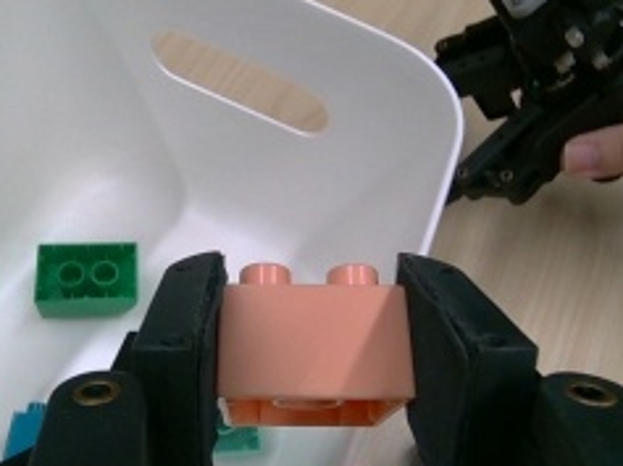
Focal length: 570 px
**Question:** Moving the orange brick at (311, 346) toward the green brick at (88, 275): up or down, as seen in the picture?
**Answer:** Up.

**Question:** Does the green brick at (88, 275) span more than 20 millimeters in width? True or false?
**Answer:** True.

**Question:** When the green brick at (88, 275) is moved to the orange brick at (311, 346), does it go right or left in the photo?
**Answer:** Right.

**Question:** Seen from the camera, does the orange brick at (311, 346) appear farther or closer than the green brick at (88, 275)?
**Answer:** Closer.

